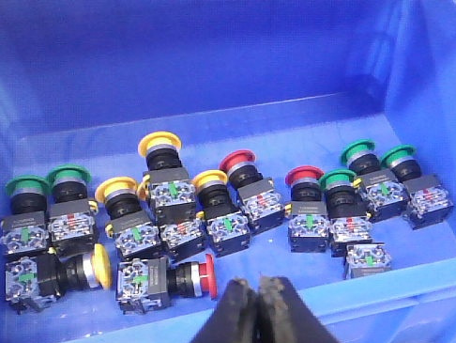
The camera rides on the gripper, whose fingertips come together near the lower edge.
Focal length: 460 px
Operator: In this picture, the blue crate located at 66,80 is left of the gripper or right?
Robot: left
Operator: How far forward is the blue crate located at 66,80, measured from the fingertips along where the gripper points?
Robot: roughly 35.4 centimetres
